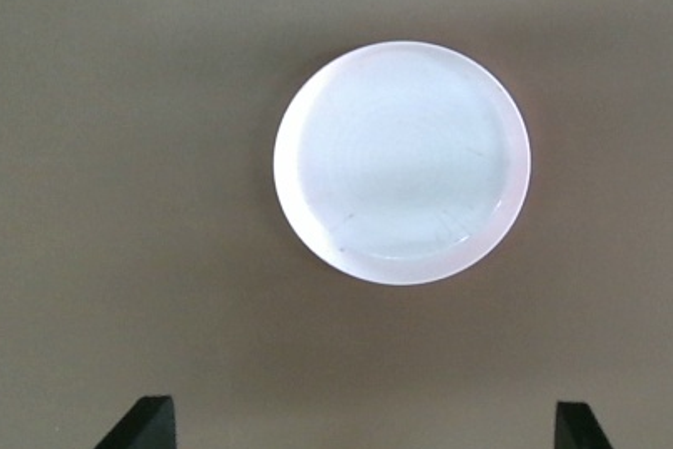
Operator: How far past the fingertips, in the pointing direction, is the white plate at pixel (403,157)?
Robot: 32.4 cm.
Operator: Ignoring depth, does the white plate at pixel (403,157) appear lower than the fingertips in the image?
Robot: No.
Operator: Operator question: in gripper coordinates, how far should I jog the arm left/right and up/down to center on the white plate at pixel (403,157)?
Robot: 0.6 cm to the right and 4.0 cm up.
